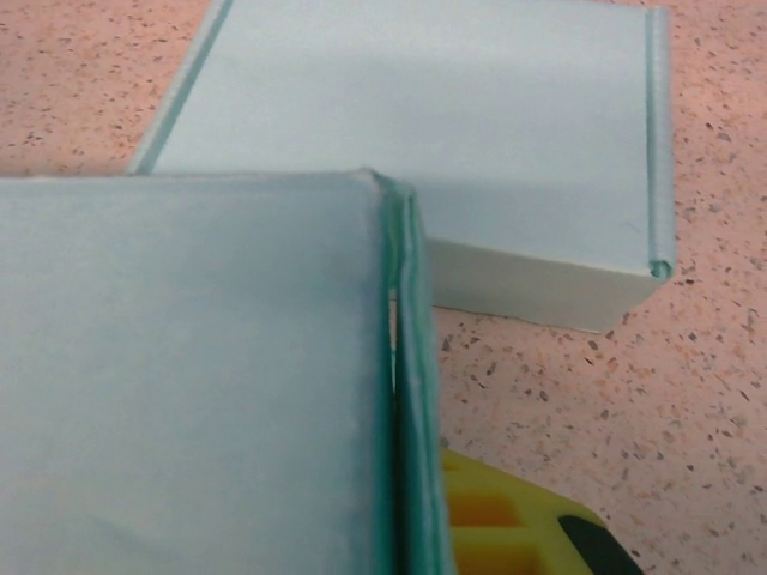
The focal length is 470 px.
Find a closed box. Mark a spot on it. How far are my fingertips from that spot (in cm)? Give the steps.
Where the fingertips would meet: pixel (392, 466), depth ~ 9.3 cm
Closed box: pixel (456, 132), depth ~ 13.6 cm
Ahead = object depth - fingertip depth = 13.6 - 9.3 = 4.3 cm
Right of the fingertips ~ 1.9 cm
Down from the fingertips ~ -8.1 cm
Distance = sqrt(ahead**2 + right**2 + down**2) = sqrt(4.3**2 + 1.9**2 + (-8.1)**2) = 9.4 cm
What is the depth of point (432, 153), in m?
0.13
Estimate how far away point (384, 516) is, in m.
0.06
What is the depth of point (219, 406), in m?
0.07
